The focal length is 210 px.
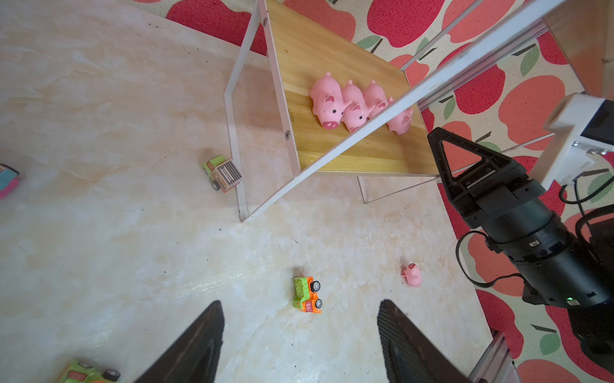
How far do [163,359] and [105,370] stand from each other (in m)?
0.220

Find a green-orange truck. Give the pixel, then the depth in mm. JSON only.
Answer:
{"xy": [306, 295], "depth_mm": 301}

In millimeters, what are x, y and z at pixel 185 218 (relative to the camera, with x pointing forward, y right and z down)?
(270, -147, 37)

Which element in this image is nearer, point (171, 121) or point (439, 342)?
point (171, 121)

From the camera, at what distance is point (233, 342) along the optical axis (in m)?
0.257

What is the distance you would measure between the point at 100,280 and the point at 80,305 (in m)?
0.022

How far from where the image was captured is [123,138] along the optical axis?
259 millimetres

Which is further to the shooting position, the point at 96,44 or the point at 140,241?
the point at 96,44

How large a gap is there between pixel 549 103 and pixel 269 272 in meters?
0.799

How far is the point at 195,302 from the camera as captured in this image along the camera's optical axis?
24.8 cm

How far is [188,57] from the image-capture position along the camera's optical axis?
344 millimetres

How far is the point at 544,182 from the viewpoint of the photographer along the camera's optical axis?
0.671ft

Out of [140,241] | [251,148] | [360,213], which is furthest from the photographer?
[360,213]

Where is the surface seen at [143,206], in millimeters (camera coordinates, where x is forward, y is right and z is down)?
(249, -185, 21)

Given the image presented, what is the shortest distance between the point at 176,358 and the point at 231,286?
230mm

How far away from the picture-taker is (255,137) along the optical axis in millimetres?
367

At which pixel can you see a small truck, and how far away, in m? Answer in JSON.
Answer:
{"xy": [222, 172], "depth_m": 0.278}

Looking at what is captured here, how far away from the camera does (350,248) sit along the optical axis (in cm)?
40.9

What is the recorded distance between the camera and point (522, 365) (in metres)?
0.610
